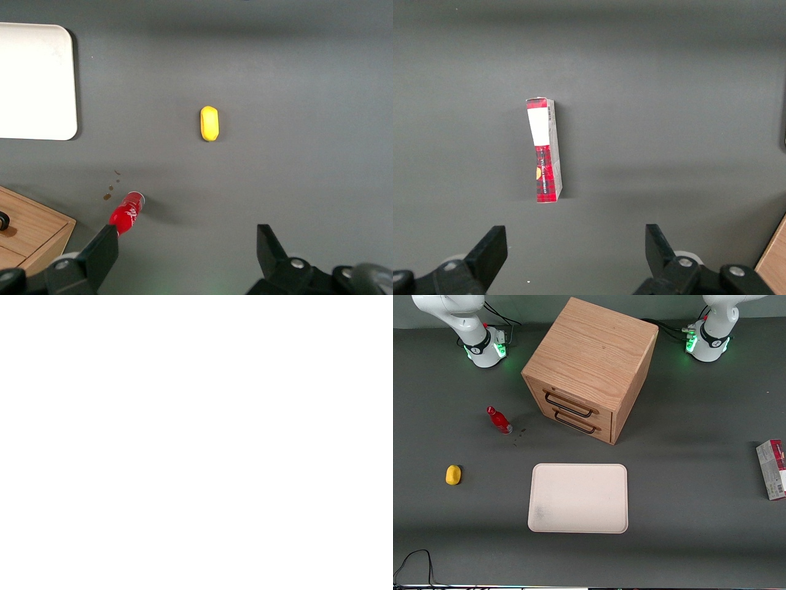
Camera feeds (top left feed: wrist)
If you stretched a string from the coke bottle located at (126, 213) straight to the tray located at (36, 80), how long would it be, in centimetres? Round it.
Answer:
It comes to 39 cm.
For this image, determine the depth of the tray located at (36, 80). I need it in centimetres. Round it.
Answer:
It's about 57 cm away.
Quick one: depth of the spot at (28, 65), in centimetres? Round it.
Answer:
That's 56 cm.
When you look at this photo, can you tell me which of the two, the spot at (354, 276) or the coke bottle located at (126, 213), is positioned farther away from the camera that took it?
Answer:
The coke bottle located at (126, 213) is deeper.
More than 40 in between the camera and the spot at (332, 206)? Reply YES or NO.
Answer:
NO.
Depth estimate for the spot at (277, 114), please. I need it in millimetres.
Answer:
It's 587 mm away.
